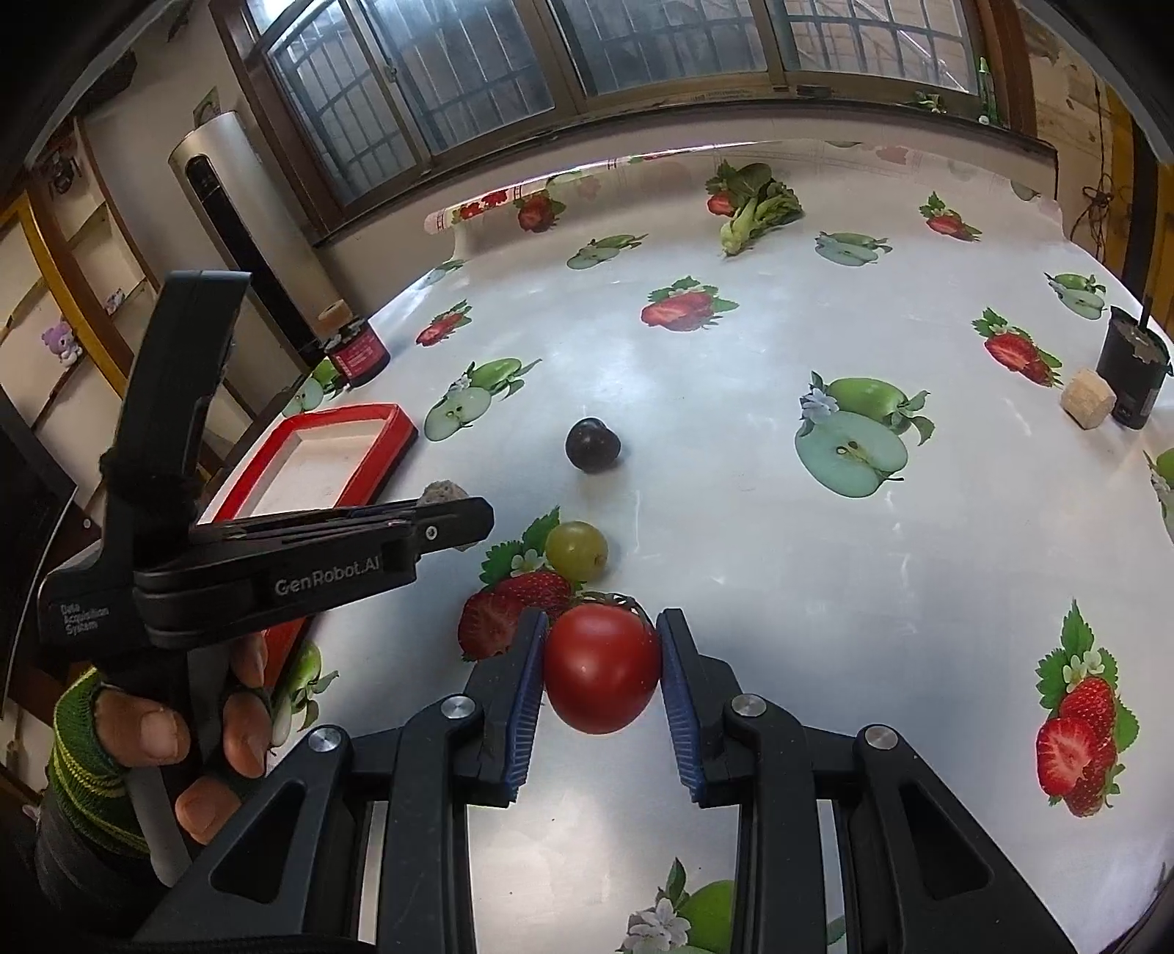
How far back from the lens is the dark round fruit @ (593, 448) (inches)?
9.0 in.
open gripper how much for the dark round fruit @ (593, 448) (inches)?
I'd put it at 1.1 in.
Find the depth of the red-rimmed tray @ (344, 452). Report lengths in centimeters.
That's 34.3 cm.
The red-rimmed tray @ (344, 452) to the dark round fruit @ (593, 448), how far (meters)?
Just about 0.245 m.
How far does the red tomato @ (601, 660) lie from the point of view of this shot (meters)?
That's 0.103 m.
